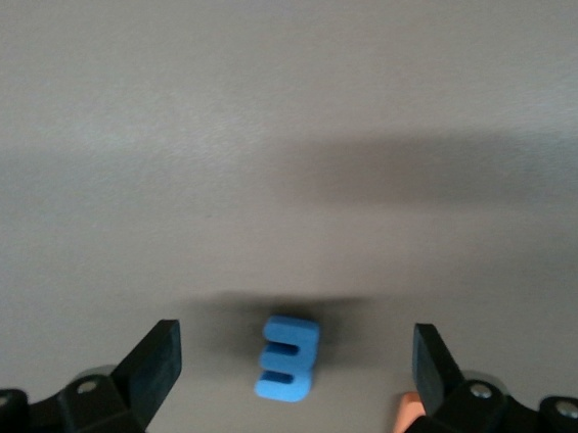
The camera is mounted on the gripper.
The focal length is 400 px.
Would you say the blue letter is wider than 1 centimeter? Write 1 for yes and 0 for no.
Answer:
1
